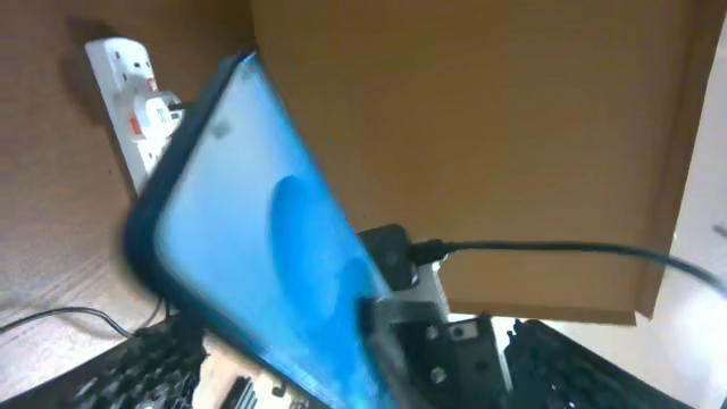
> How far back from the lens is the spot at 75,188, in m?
about 0.365 m
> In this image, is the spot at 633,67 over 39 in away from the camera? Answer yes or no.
no
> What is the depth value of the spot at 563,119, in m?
about 0.676 m
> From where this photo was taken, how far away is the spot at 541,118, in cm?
about 68.4 cm
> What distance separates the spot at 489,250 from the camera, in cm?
about 82.1 cm
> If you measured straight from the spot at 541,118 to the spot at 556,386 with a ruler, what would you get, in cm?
about 70.2 cm
